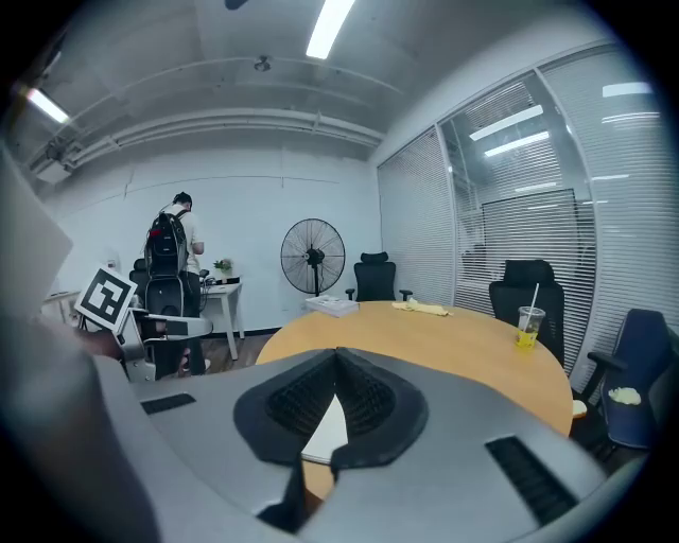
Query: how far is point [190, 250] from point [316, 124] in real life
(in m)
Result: about 1.96 m
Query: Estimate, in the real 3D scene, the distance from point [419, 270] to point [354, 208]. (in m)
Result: about 1.29 m
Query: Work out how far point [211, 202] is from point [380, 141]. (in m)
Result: about 2.46 m
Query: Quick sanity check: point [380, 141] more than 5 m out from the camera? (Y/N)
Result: N
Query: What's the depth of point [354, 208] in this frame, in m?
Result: about 2.26 m
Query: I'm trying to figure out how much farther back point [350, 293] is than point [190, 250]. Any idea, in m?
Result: about 0.57 m
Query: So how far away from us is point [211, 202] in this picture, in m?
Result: about 1.62 m
